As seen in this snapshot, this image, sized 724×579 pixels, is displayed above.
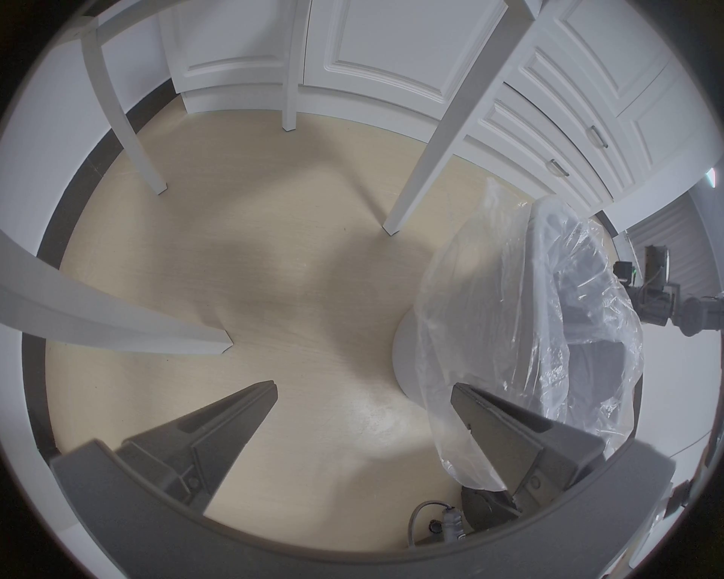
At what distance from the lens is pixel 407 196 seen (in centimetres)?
26.0

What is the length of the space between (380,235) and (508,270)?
0.280 meters

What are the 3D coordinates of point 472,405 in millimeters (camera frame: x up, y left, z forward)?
(-51, -49, 71)

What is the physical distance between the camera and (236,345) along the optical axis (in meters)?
0.240

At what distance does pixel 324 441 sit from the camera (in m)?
0.226

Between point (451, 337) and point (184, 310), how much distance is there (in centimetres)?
34.6

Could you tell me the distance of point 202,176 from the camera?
29.9 centimetres

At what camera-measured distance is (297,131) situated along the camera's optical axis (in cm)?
38.6

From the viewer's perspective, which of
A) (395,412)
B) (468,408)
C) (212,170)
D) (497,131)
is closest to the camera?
(468,408)

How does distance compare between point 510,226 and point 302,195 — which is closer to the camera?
point 510,226

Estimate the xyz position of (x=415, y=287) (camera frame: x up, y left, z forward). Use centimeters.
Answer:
(0.3, -9.3, 33.0)

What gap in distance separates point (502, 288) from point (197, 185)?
0.500 meters

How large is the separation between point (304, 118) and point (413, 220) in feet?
1.351

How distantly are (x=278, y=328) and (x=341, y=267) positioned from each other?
13.3 centimetres

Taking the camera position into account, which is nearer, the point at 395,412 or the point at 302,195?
the point at 395,412

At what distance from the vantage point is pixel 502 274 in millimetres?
83

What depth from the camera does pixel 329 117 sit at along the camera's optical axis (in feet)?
1.402

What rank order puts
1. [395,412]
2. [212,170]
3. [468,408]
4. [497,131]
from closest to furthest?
[468,408]
[395,412]
[212,170]
[497,131]

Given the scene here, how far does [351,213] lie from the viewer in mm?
345

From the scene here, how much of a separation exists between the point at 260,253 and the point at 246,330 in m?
0.121

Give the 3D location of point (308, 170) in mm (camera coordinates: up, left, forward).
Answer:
(242, 109, 354)

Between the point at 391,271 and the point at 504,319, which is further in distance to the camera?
the point at 391,271

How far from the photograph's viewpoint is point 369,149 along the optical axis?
414 millimetres
